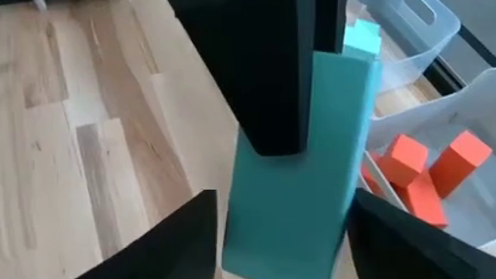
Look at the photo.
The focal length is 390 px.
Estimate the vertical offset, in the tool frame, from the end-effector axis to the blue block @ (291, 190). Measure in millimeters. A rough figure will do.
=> up 10 mm
